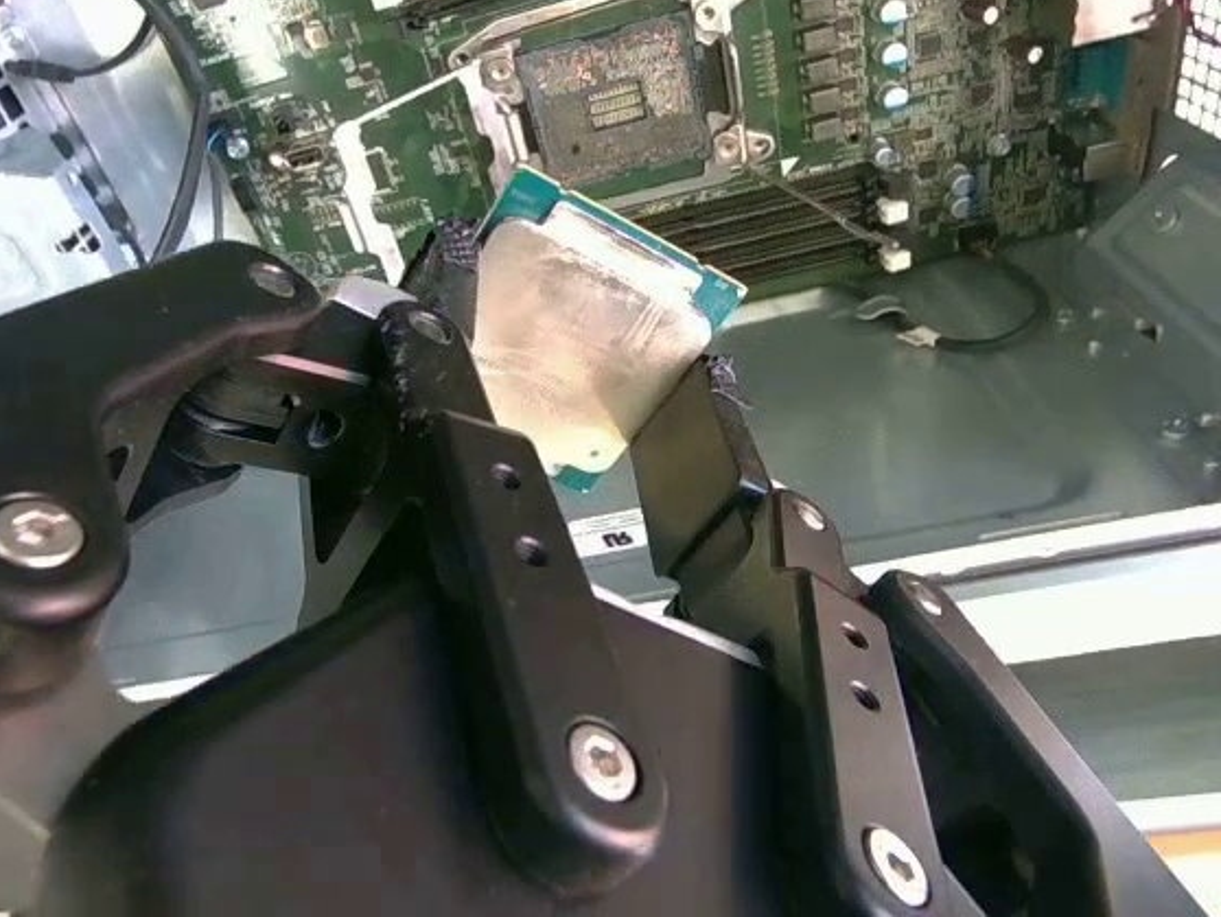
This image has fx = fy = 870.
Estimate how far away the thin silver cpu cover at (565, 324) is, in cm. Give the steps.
Actual size ≈ 3.9 cm
Endpoints: (479, 265), (666, 394)
Size in the image = √((666 - 479)² + (394 - 265)²) = 227 px
Distance = focal length · actual size / size in the image = 870 · 3.9 / 227 = 14.9 cm
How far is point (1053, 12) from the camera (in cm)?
26.7
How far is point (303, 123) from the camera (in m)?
0.306
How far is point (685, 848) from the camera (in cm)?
6.6
